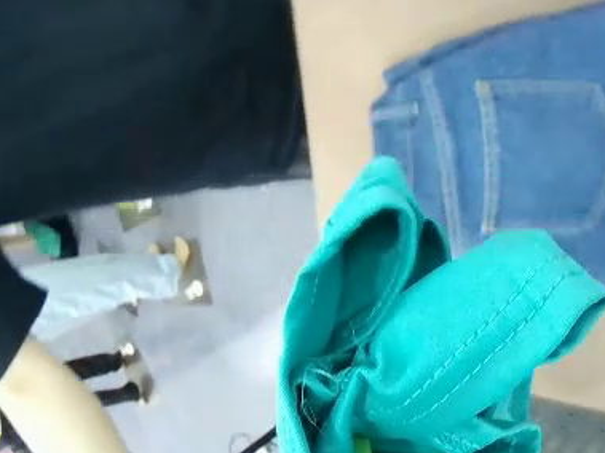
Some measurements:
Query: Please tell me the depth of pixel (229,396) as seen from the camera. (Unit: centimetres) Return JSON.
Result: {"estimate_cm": 233.5}
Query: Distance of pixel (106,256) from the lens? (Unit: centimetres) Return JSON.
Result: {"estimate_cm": 207.4}
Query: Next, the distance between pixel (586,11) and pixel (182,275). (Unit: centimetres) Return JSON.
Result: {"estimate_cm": 209.3}
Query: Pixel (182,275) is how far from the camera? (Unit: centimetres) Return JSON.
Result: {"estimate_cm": 232.0}
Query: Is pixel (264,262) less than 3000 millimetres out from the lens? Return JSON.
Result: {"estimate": true}
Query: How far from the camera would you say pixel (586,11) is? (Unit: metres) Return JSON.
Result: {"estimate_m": 0.380}
